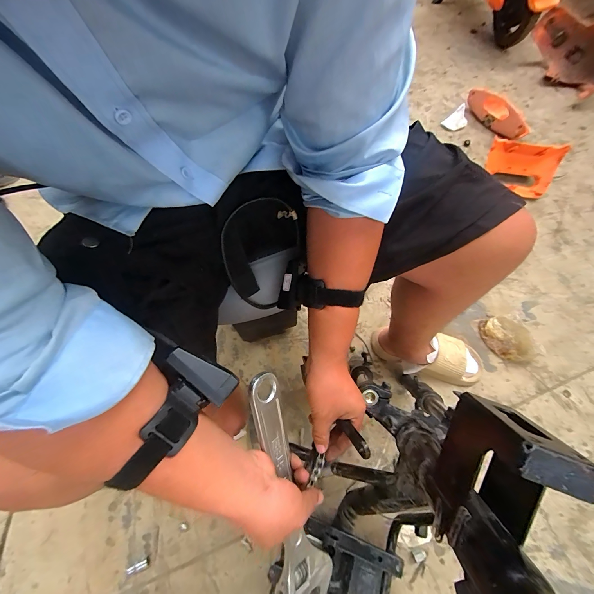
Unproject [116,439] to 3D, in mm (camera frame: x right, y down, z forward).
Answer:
(-134, 106, 206)

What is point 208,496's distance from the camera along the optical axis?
0.236m

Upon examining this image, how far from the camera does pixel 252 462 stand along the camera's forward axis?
28.3 centimetres

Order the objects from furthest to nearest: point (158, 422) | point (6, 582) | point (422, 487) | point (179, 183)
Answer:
point (6, 582), point (422, 487), point (179, 183), point (158, 422)

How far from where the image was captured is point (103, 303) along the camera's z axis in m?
0.235

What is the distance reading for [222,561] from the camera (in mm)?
589

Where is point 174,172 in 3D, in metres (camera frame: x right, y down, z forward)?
(-0.112, -0.114, 0.254)

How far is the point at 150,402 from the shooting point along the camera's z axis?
0.230 meters

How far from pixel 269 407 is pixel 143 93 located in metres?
0.293

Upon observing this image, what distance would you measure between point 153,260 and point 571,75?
1866 millimetres

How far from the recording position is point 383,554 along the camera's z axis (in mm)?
542

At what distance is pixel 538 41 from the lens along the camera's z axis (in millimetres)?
1275

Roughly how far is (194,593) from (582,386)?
41.22 inches

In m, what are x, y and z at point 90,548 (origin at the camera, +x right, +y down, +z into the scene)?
(-0.443, 0.541, 0.598)

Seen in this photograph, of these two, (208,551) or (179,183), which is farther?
(208,551)

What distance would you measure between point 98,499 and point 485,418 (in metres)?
0.837

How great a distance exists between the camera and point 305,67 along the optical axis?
20.9 centimetres

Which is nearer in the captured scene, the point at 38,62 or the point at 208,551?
the point at 38,62

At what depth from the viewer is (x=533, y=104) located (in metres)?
1.261

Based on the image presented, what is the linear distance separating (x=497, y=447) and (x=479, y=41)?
6.608ft

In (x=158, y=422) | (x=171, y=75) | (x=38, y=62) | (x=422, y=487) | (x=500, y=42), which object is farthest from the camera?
(x=500, y=42)

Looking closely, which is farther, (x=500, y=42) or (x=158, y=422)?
(x=500, y=42)

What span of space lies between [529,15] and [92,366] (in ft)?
6.362
